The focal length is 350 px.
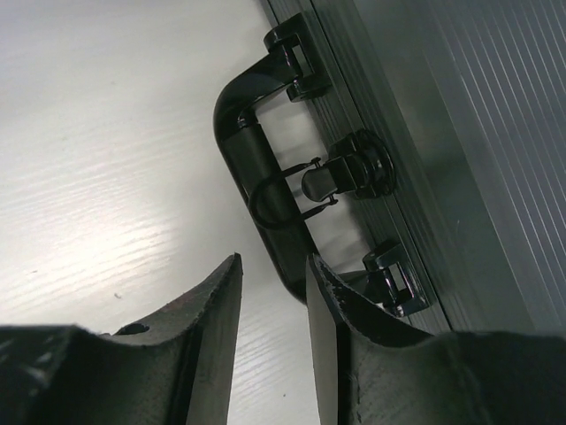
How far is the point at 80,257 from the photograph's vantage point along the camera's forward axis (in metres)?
0.183

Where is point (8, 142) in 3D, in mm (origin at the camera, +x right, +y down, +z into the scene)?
(-141, -38, 176)

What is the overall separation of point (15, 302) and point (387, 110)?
0.203 meters

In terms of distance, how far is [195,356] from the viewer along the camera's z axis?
0.064m

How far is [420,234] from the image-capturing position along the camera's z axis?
0.518 feet

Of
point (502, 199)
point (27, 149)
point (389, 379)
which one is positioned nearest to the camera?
point (389, 379)

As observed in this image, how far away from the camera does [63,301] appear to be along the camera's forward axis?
0.181 metres

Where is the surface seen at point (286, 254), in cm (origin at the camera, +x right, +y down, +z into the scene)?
(0.2, 2.2, 19.2)

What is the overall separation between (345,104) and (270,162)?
0.049 metres

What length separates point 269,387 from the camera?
0.206m

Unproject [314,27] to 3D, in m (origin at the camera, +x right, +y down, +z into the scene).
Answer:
(0.014, -0.086, 0.158)

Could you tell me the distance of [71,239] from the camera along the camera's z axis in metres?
0.183

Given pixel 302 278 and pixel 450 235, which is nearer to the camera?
pixel 450 235

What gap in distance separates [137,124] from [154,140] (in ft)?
0.040

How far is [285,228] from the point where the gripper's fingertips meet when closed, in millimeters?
41

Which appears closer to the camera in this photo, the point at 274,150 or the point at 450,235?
the point at 450,235

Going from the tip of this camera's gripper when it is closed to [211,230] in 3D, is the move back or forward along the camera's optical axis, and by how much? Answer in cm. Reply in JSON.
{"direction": "forward", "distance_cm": 5.1}

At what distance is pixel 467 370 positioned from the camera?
0.105 feet

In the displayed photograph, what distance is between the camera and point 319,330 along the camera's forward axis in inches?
4.04

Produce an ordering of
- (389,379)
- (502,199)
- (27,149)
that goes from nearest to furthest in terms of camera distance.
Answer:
(389,379) → (502,199) → (27,149)

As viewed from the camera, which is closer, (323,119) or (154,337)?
(154,337)

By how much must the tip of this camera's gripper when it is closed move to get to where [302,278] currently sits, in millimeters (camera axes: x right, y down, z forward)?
(14, 15, 45)

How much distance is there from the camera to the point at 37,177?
0.588ft

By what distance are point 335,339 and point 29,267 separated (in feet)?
0.576

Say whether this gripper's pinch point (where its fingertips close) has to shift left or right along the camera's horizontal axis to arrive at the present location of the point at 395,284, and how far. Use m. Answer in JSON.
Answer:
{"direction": "right", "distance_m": 0.062}

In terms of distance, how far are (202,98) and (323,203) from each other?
9.2 cm
